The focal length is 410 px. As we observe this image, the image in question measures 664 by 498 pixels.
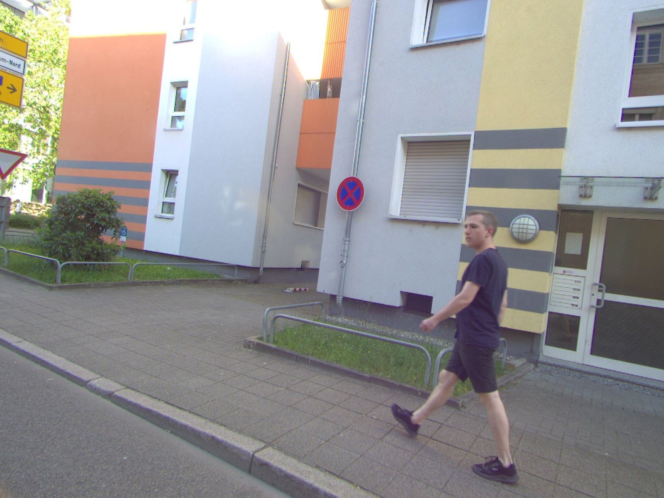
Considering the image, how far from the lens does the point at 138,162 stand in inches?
570

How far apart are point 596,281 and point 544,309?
2.84 ft

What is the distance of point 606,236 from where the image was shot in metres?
5.50

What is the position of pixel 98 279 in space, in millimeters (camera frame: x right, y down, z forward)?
(-5020, 636, 9103)

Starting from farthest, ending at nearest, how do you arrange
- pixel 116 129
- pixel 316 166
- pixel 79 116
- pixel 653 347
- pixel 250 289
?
pixel 79 116 > pixel 116 129 > pixel 316 166 > pixel 250 289 > pixel 653 347

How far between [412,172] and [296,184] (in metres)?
7.00

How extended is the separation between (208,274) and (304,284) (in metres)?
3.56

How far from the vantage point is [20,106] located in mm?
10524

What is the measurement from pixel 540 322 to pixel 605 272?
114 cm

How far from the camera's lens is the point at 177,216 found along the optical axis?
13.5m

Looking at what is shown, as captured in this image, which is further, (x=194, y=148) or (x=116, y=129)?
(x=116, y=129)

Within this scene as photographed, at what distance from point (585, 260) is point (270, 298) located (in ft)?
22.1

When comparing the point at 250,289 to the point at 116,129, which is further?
the point at 116,129

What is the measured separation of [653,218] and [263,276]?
32.7ft

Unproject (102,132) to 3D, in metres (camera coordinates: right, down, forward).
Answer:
(-8.30, -4.05, 15.43)

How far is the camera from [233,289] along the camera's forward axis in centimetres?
1074

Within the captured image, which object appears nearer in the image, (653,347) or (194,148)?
(653,347)

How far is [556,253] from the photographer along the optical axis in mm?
5860

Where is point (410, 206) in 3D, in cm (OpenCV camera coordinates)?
(137, -71, 705)

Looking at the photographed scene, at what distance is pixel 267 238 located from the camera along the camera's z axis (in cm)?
1253

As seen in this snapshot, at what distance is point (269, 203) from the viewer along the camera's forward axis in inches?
479

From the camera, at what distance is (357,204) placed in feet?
23.1

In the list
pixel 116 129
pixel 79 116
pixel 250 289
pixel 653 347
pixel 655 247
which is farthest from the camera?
pixel 79 116
